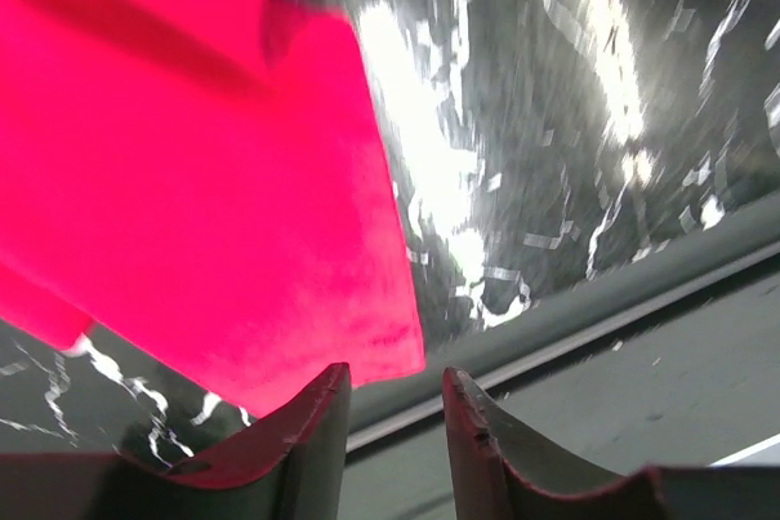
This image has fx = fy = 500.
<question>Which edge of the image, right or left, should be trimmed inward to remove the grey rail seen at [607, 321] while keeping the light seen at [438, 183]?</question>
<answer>Right</answer>
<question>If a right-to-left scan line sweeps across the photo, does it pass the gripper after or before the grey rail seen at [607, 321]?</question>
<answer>After</answer>
